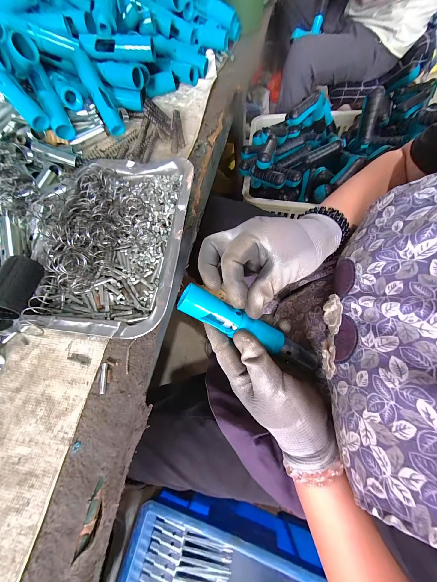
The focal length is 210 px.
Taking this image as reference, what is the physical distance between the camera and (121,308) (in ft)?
0.769

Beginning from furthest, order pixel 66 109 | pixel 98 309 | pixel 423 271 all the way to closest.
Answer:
pixel 66 109
pixel 98 309
pixel 423 271

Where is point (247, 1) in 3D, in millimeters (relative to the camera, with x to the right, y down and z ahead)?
(76, -753, 537)

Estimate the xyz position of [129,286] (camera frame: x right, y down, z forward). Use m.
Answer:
(-0.107, -0.005, 0.248)

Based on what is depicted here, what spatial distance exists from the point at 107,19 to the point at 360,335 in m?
0.564

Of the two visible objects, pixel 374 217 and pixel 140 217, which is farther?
pixel 140 217

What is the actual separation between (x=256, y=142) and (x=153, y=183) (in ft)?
1.780

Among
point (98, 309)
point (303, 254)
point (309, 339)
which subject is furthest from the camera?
point (309, 339)

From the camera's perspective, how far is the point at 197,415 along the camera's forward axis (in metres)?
0.295

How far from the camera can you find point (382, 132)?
0.592 meters

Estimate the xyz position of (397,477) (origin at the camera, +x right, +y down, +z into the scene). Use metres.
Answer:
(0.104, 0.108, 0.120)

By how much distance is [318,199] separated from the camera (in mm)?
568

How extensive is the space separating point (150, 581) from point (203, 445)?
24.9 centimetres

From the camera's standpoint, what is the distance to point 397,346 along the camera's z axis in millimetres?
140

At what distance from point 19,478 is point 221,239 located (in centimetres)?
29.1

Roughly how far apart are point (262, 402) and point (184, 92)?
56.1 centimetres

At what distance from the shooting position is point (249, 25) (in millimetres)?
620

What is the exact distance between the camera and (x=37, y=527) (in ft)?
0.570

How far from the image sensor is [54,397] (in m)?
0.214

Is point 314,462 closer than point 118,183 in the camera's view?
Yes

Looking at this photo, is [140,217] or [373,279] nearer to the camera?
[373,279]

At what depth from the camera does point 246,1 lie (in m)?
0.536

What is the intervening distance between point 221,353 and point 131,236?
0.195m
